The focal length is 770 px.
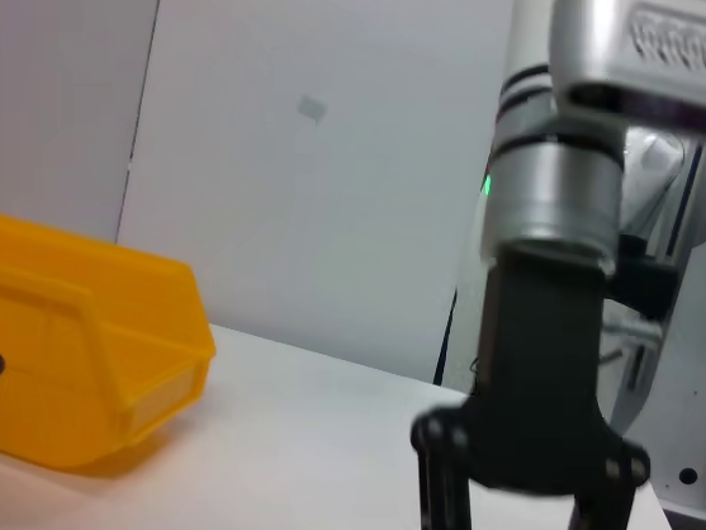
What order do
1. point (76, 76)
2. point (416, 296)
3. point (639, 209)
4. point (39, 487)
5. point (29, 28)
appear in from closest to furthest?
point (39, 487)
point (29, 28)
point (76, 76)
point (416, 296)
point (639, 209)

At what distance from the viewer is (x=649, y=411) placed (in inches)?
79.00

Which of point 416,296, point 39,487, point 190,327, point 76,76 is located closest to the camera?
point 39,487

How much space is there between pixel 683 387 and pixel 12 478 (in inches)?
72.52

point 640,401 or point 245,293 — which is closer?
point 245,293

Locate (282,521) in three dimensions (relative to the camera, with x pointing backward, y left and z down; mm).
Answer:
(-488, 44, 161)

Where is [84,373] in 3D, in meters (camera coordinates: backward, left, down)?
(-0.462, 0.160, 0.064)

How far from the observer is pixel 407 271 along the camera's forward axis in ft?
2.886

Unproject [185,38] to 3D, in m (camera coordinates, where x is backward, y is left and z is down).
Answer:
(-0.882, 0.190, -0.258)

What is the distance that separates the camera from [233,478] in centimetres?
53.0

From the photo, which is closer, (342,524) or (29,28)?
(342,524)

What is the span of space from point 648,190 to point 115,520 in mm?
1743

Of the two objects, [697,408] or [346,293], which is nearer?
[346,293]

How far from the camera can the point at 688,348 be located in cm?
196.5

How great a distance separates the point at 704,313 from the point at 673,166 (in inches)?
14.79

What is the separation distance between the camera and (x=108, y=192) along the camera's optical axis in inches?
34.65

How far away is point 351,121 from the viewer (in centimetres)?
86.8

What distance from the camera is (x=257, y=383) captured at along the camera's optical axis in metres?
0.726

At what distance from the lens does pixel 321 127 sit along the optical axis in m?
0.873

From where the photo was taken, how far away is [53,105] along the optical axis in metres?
0.731

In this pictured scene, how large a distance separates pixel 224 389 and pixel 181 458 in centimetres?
15.1

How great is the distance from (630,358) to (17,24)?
71.90 inches

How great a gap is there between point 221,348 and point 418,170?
0.292m
